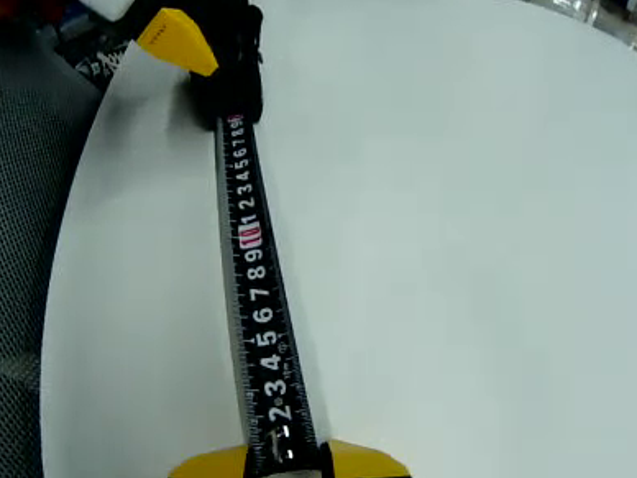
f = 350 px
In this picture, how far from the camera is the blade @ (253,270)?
14.4cm.

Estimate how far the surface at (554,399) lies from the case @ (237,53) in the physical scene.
25.2cm.

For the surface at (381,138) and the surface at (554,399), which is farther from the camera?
The surface at (381,138).

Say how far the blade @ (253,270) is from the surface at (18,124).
24.4cm.

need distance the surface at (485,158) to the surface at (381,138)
7.0cm.

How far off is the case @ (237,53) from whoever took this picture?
18.6cm.

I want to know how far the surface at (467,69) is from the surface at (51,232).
37.4cm.

